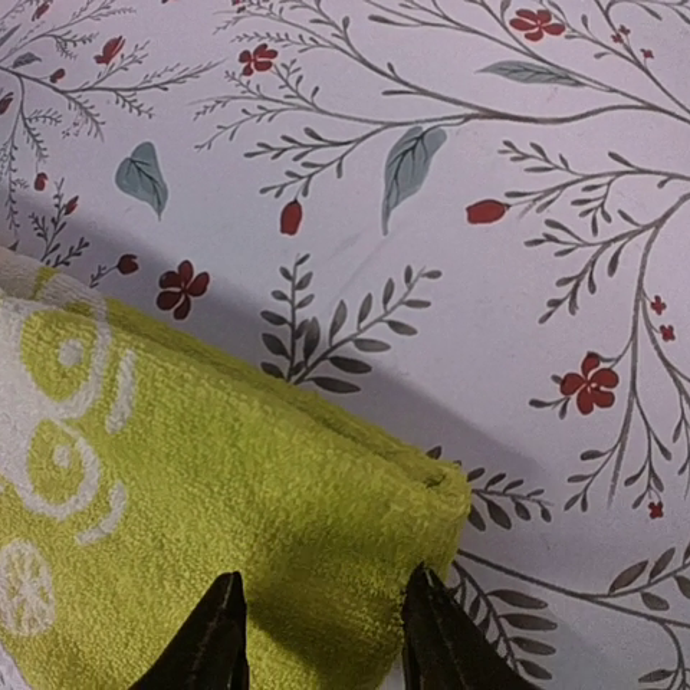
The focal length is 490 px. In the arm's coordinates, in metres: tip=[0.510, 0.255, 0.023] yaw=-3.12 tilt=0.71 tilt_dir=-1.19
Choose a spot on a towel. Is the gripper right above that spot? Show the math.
Towel: at (88, 463)
Spot straight below the gripper: (326, 591)
Error right in the picture ≈ -0.063 m
Error up in the picture ≈ 0.025 m
Picture right, in the arm's axes = (cos(yaw), sin(yaw)) = (cos(-3.12), sin(-3.12)) = (-1.000, -0.022)
Picture up, in the arm's axes = (-sin(yaw), cos(yaw)) = (0.022, -1.000)
Move = error right * picture right + error up * picture up = -0.063 * (-1.000, -0.022) + 0.025 * (0.022, -1.000) = (0.064, -0.024) m
Goal = tip + move = (0.510, 0.255) + (0.064, -0.024) = (0.574, 0.231) m
Distance to move = sqrt(0.064^2 + (-0.024)^2) = 0.068 m
Lined up (within 0.02 m)? 0.068 >= 0.02, so no
